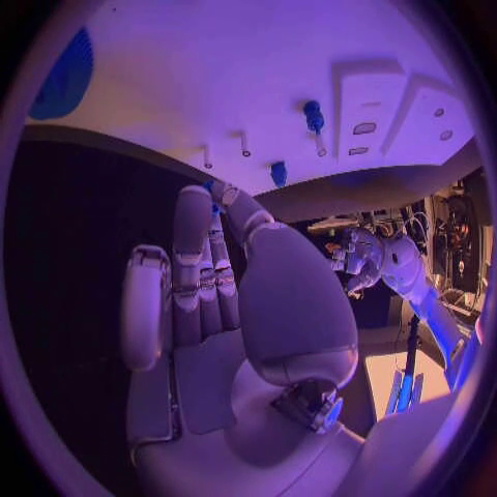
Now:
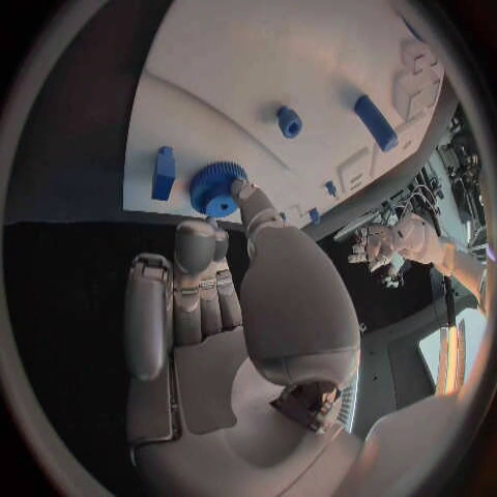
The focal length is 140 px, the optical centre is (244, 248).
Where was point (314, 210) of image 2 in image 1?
[279, 164]
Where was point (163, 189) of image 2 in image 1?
moved
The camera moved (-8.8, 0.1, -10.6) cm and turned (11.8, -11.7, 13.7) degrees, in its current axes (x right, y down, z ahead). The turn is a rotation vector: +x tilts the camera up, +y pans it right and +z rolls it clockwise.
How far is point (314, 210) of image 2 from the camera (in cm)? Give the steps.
Match in image 1: (279, 164)
Lens distortion: too large to triangulate
Depth ≈ 27.5 cm
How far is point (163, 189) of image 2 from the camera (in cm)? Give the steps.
Match in image 1: it moved, so can't triangulate
Depth ≈ 8.3 cm
